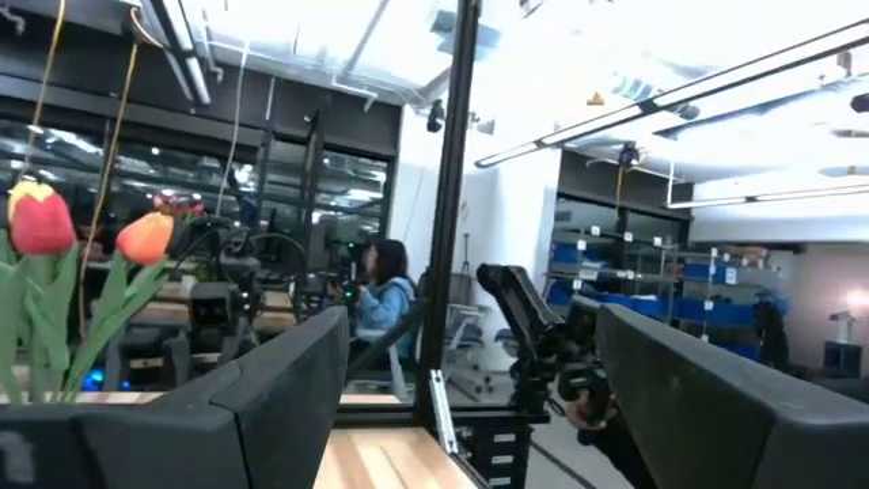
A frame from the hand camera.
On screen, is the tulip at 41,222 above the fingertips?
Yes

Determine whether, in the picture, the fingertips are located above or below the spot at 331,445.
Above

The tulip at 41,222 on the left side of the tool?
Yes

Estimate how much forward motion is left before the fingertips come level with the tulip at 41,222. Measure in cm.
21.4 cm

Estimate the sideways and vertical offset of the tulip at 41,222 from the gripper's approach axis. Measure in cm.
Left: 30.7 cm; down: 3.6 cm

